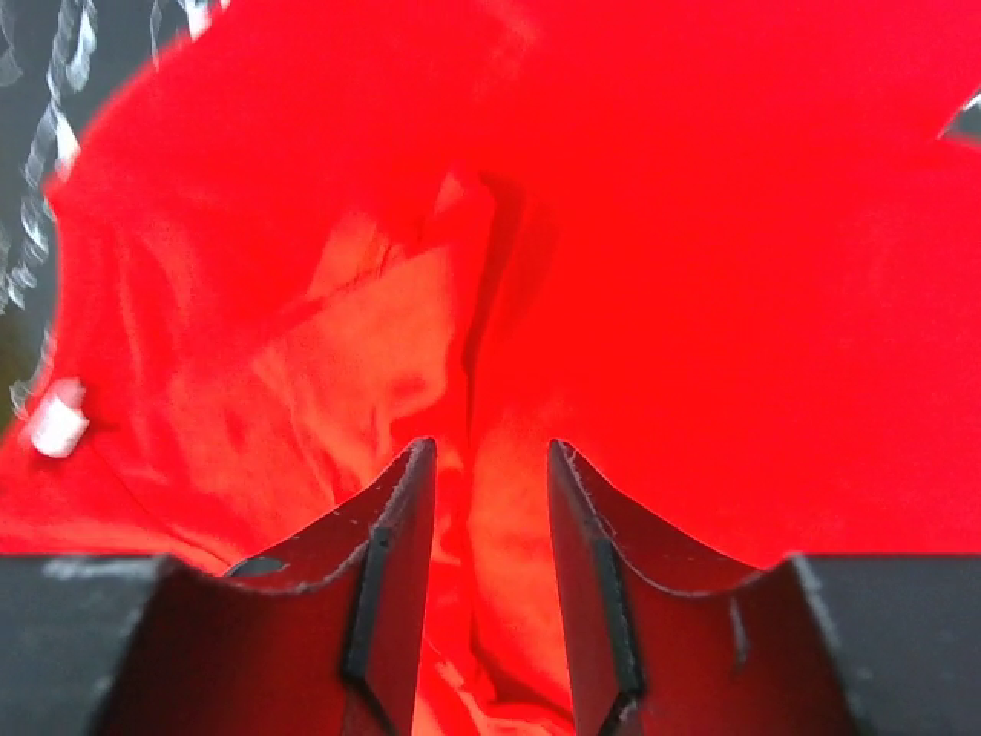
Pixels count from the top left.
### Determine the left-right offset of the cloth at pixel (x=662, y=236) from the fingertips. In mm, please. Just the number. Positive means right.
56

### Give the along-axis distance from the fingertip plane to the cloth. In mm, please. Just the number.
77

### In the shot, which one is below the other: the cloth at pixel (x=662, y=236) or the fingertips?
the fingertips

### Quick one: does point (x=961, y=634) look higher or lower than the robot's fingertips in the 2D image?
lower

